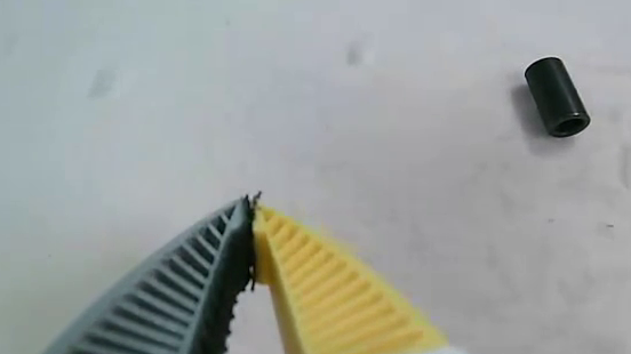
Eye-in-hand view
Along the camera's viewing axis, the sleeve is 23.0 cm out.
Judging from the image, the sleeve is about 3.7 cm long.
